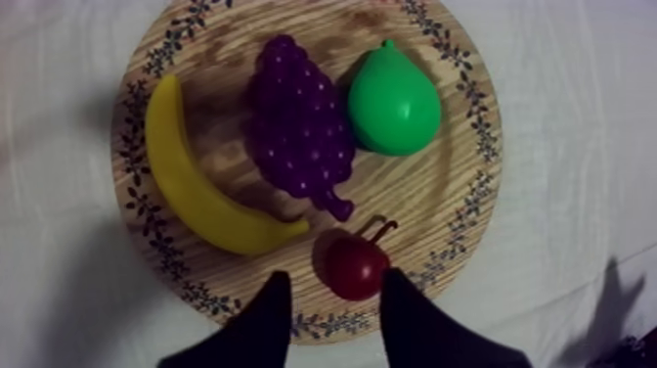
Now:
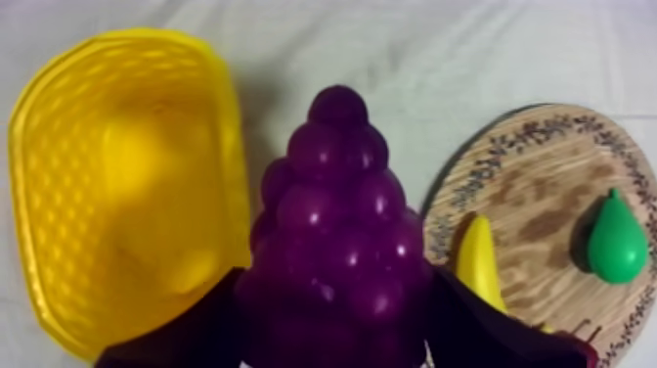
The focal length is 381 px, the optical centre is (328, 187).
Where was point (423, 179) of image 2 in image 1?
[125, 53]
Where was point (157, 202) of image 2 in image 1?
out of view
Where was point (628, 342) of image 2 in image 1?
[461, 249]
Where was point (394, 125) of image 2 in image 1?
[100, 7]
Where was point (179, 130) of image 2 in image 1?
out of view
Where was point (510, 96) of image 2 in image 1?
out of view
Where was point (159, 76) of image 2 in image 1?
out of view
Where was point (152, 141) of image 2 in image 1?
out of view
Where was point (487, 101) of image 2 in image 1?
out of view
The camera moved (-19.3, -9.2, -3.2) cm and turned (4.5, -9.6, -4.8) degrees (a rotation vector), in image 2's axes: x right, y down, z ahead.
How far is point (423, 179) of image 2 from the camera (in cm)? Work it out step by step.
Match in image 1: (125, 53)
Lens distortion: too large to triangulate
Depth ≈ 32.6 cm
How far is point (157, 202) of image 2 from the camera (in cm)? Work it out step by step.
Match in image 1: out of view, so can't triangulate
Depth ≈ 31.7 cm
